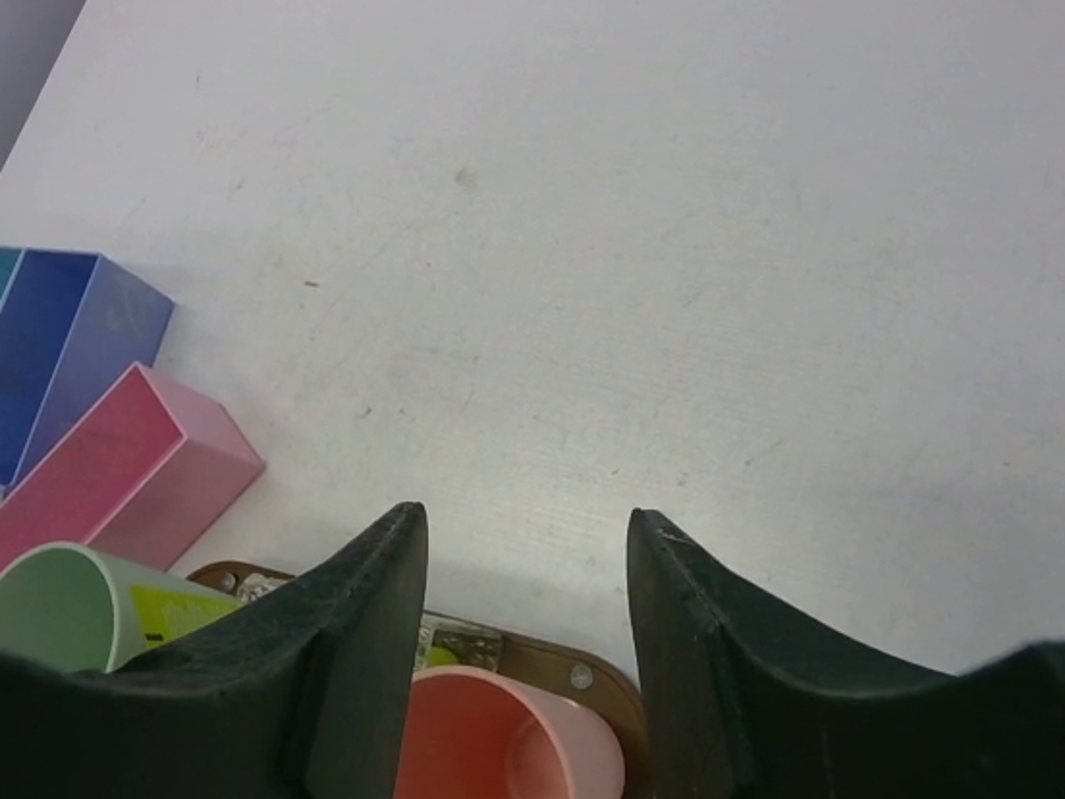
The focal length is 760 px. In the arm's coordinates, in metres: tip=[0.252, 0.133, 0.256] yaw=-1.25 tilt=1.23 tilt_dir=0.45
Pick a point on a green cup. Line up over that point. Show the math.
Green cup: at (72, 606)
Where the gripper would land: (699, 630)
Error right in the picture ≈ -0.283 m
Error up in the picture ≈ 0.008 m
Picture right, in the arm's axes = (cos(yaw), sin(yaw)) = (cos(-1.25), sin(-1.25)) = (0.315, -0.949)
Picture up, in the arm's axes = (-sin(yaw), cos(yaw)) = (0.949, 0.315)
Move = error right × picture right + error up × picture up = -0.283 × (0.315, -0.949) + 0.008 × (0.949, 0.315) = (-0.082, 0.271) m
Target = tip + move = (0.252, 0.133) + (-0.082, 0.271) = (0.170, 0.404) m
Length of the move = √((-0.082)² + 0.271²) = 0.283 m
Lined up before moving (within 0.02 m)? 0.283 ≥ 0.02, so no
